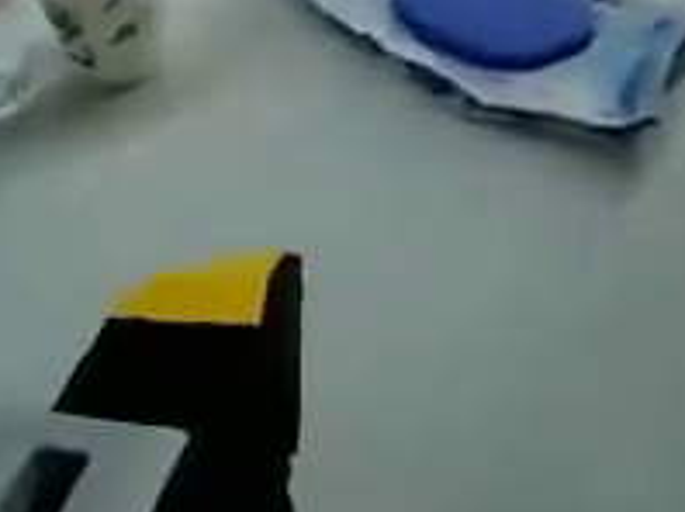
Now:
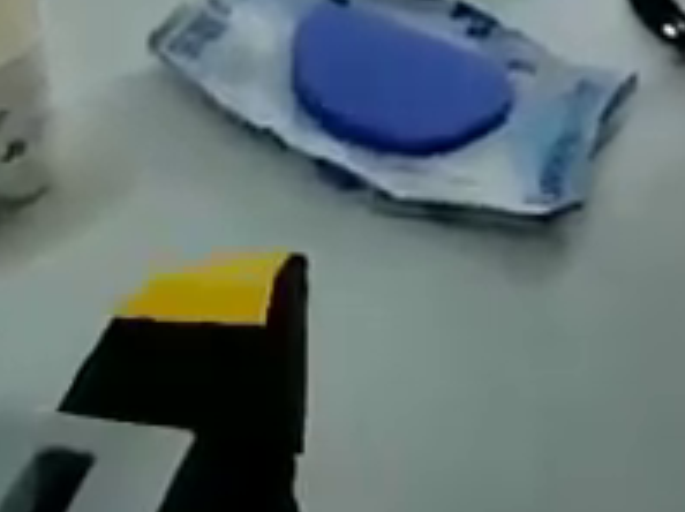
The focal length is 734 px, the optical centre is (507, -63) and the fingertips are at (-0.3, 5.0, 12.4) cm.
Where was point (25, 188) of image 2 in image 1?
[129, 74]
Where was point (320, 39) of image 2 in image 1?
out of view
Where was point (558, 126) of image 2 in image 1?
[637, 54]
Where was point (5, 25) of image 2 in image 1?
out of view
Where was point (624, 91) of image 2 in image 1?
out of view
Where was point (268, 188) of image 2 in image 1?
[359, 89]
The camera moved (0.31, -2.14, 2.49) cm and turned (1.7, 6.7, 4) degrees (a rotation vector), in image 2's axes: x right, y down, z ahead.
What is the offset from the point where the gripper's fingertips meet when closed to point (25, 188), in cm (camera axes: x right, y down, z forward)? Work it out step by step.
In image 1: (129, 74)
Lens distortion: too large to triangulate
Estimated depth ~ 23.9 cm
Right of the camera ~ -19.7 cm
Down from the camera ~ 10.3 cm
From the fingertips = (right, down, depth) - fingertips = (-19.7, 10.3, 23.9) - (-0.3, 5.0, 12.4) = (-19.4, 5.3, 11.5) cm
Between the fingers? no
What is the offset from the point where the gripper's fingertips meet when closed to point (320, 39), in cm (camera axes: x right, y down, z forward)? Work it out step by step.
In image 1: out of view, so can't triangulate
Estimated depth ~ 33.9 cm
Right of the camera ~ -9.0 cm
Down from the camera ~ 4.9 cm
From the fingertips = (right, down, depth) - fingertips = (-9.0, 4.9, 33.9) - (-0.3, 5.0, 12.4) = (-8.7, -0.1, 21.5) cm
Between the fingers? no
